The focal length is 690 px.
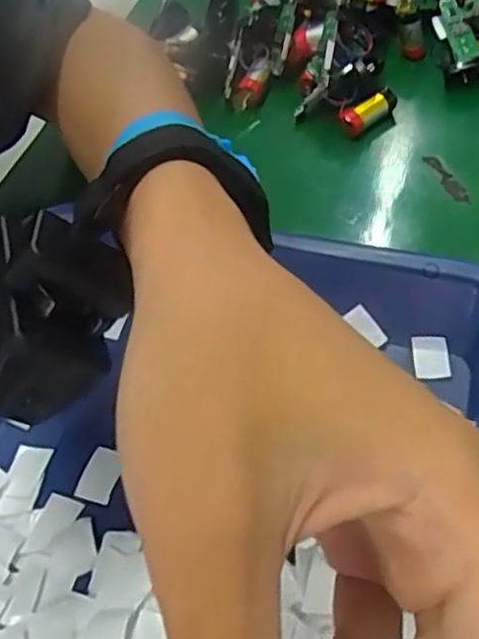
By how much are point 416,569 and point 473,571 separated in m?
0.011

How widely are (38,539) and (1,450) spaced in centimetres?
4.4

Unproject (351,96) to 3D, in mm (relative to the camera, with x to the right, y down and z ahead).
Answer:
(65, -131, 381)

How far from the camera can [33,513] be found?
0.301 m

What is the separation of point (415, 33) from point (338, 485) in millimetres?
339

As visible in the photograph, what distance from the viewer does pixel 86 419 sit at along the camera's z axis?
0.316 m

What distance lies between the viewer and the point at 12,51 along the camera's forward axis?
28.3 centimetres

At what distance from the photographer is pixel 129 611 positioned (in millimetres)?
270

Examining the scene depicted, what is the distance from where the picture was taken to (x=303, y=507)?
0.141 metres

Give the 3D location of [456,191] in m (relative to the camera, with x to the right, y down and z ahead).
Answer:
(0.117, -0.069, 0.354)

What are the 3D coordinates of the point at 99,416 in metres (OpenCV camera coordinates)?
(-0.057, 0.037, 0.314)

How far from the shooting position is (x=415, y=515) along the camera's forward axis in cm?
13.2

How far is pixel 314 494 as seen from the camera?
0.459ft

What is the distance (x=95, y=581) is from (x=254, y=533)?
169 millimetres

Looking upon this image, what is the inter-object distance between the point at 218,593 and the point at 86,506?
7.22 inches

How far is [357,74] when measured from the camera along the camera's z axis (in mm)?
376

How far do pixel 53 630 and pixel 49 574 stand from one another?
0.063 ft

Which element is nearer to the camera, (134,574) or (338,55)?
(134,574)

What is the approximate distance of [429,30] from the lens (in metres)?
0.389

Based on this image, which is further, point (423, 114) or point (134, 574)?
point (423, 114)
